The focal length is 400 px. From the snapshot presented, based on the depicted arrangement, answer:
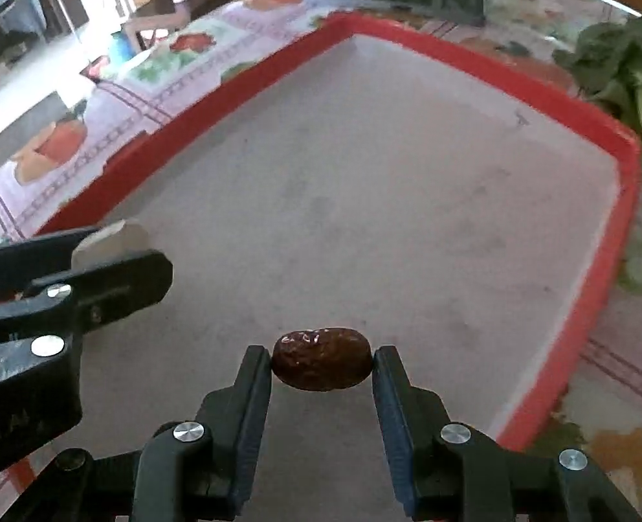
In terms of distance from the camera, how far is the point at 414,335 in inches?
5.66

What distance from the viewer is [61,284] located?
0.089 m

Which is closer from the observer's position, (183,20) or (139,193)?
(139,193)

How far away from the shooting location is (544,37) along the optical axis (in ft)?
0.854

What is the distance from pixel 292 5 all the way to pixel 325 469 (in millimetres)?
357

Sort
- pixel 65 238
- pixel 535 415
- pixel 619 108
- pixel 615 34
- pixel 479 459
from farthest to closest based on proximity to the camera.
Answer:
pixel 615 34, pixel 619 108, pixel 65 238, pixel 535 415, pixel 479 459

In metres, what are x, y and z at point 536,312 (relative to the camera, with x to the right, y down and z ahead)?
(0.086, 0.021, 0.142)

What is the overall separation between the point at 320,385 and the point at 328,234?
0.239 ft

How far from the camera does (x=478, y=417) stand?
124mm

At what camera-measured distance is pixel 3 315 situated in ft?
0.221

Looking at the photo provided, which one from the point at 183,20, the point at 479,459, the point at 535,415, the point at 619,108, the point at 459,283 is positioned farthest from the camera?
the point at 183,20

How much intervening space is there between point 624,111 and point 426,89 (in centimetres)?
13.1

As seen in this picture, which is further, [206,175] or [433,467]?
[206,175]

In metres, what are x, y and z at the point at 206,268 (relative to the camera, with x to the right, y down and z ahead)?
(-0.050, 0.003, 0.168)

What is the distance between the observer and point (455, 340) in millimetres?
141

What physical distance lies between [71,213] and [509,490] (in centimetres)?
20.3

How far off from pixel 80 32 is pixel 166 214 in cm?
344.5

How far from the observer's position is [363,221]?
0.174m

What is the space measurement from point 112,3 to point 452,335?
2.383 metres

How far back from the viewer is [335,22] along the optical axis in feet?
0.745

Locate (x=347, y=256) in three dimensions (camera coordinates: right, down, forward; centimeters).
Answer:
(1.1, -0.2, 16.5)

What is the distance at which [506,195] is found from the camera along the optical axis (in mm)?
173

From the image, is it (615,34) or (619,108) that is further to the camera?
(615,34)
